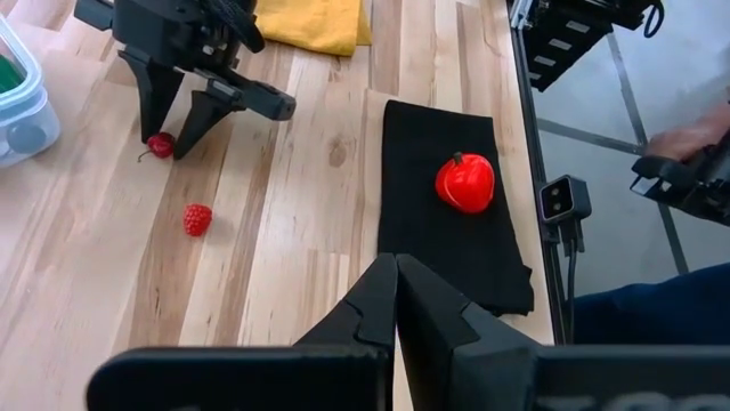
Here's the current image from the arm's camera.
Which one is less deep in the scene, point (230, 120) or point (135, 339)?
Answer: point (135, 339)
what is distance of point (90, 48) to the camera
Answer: Point (90, 48) sits about 36.4 centimetres away.
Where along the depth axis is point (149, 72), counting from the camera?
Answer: That's 30.7 centimetres.
